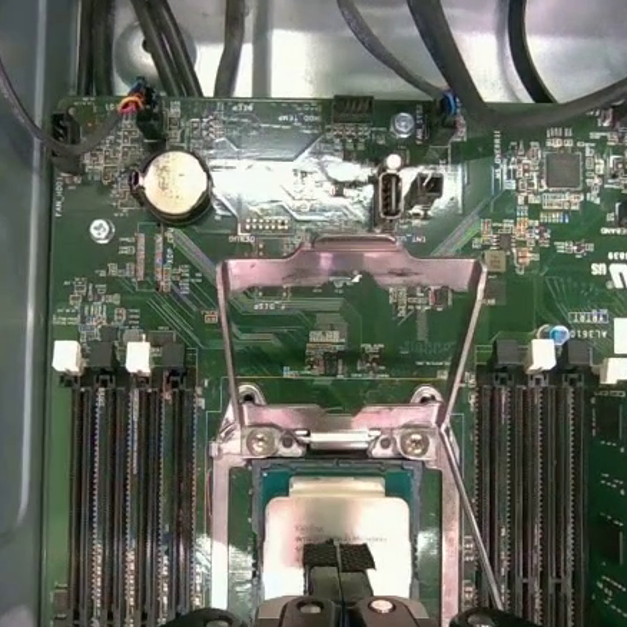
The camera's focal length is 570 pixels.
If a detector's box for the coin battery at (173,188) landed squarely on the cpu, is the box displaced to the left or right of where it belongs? Right
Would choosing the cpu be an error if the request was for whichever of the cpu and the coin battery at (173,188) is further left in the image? Yes
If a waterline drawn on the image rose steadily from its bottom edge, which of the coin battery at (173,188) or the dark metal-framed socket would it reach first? The dark metal-framed socket
